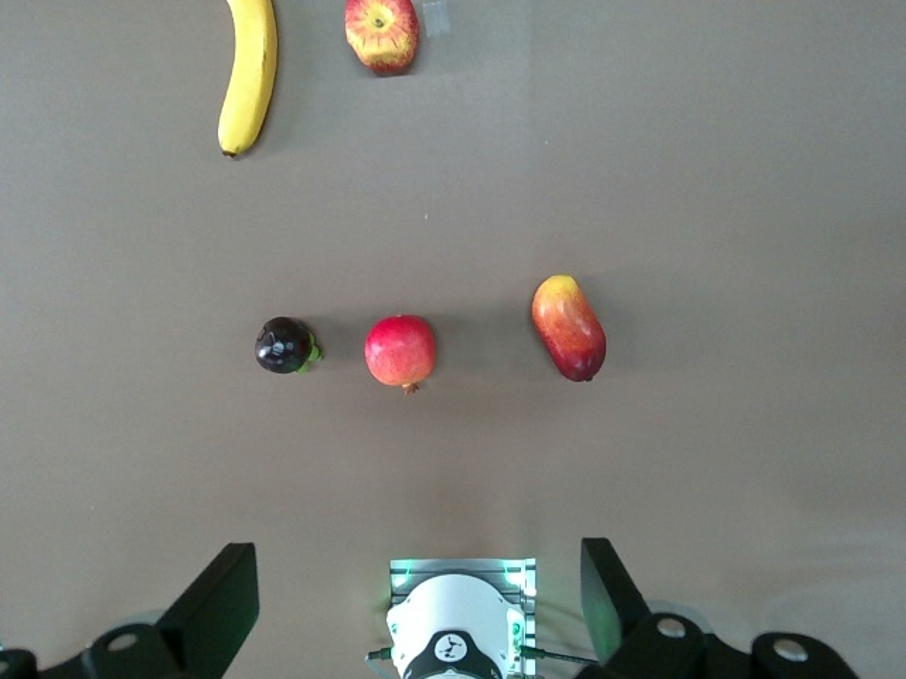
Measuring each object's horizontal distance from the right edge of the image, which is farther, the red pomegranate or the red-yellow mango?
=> The red pomegranate
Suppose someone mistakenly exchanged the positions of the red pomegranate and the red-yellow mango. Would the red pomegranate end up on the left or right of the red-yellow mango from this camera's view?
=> Right
